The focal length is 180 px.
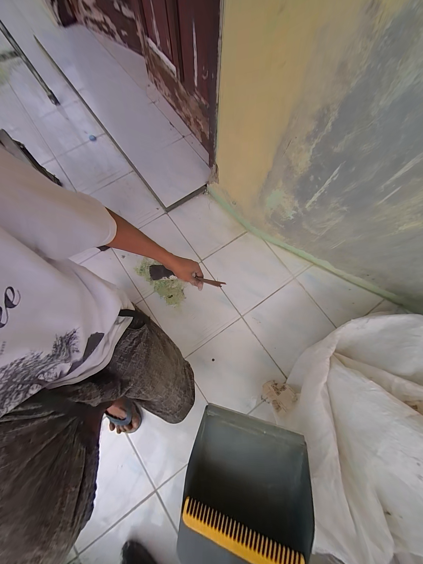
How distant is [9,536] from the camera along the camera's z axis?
0.845 feet

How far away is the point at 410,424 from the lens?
0.385 m

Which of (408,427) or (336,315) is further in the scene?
(336,315)

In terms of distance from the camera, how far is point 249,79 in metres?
0.389

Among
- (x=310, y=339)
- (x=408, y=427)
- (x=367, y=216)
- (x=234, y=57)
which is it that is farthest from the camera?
(x=310, y=339)

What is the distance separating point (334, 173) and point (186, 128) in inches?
33.32

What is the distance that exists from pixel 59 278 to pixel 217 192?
2.436ft

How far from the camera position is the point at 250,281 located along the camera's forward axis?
0.795 metres

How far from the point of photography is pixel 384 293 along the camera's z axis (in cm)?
74.7

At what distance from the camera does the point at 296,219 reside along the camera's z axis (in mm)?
640

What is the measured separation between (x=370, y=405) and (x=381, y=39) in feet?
2.226

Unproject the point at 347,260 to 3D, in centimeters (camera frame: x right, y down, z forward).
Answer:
(51.6, -8.3, 68.2)

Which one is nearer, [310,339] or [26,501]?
[26,501]

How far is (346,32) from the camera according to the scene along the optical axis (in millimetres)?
284

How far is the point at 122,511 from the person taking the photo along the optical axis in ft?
1.993

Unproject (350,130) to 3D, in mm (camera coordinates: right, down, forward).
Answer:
(274, -299, 355)

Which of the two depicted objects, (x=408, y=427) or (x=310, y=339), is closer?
(x=408, y=427)

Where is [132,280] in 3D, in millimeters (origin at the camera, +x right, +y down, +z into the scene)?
(-345, -6, 783)

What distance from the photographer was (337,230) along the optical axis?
588 mm

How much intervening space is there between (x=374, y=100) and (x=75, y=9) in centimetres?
175.1

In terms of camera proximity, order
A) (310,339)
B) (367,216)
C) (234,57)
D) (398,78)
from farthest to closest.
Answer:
(310,339), (367,216), (234,57), (398,78)

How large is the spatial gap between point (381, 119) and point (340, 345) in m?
0.597

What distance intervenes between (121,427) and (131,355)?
39.1 centimetres
